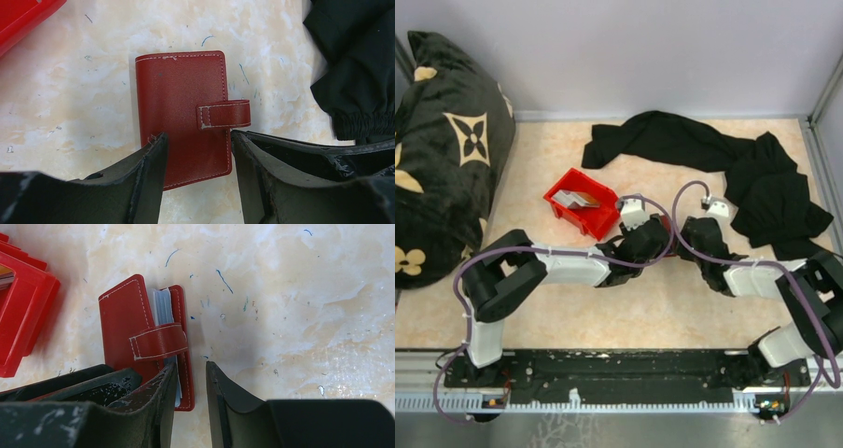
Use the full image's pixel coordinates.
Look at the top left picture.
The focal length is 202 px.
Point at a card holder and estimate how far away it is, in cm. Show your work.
Position in the image: (179, 102)
Opposite edges: (189, 51), (200, 181)
Apparent span = √((200 - 189)² + (181 - 51)²) = 130 px
Actual span ≈ 10.2 cm
Depth = focal length · actual span / apparent span = 202 · 10.2 / 130 = 15.8 cm
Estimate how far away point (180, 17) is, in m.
0.191
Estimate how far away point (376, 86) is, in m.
0.248
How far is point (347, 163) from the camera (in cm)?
11.0
